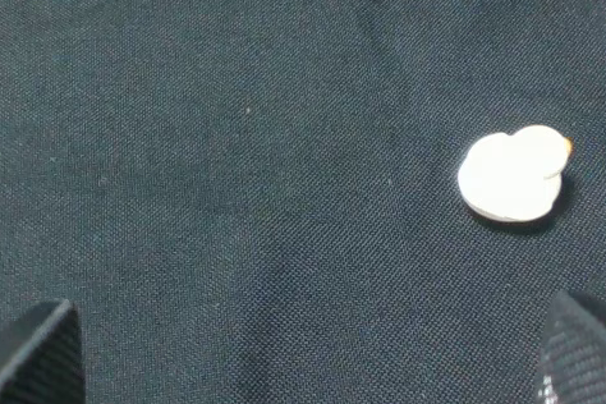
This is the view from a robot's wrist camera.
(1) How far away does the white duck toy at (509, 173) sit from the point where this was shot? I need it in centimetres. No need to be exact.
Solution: In camera coordinates, the white duck toy at (509, 173) has a depth of 36 centimetres.
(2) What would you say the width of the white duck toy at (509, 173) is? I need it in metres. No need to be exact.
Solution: To grasp the white duck toy at (509, 173), the gripper must open about 0.04 metres.
